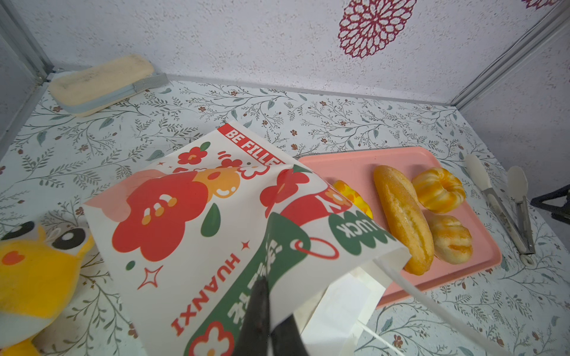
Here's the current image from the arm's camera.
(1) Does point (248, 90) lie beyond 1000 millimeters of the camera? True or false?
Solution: false
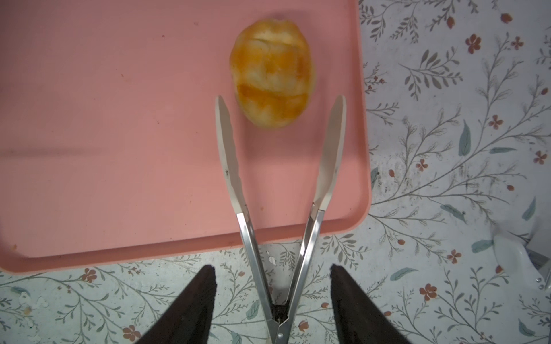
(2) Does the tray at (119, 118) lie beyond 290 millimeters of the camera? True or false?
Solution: false
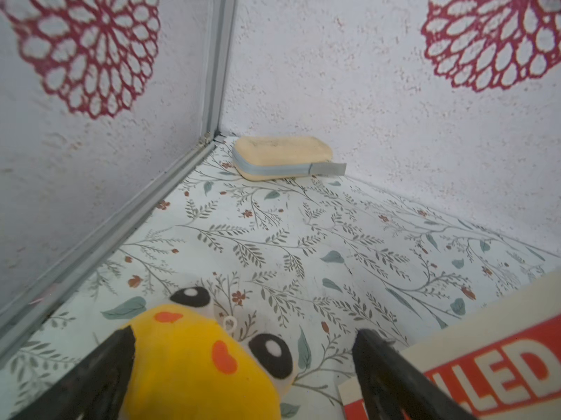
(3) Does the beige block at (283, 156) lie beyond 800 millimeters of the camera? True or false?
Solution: false
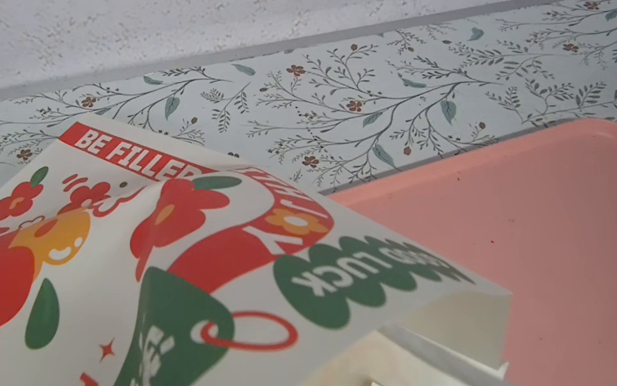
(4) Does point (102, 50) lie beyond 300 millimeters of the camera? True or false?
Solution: true
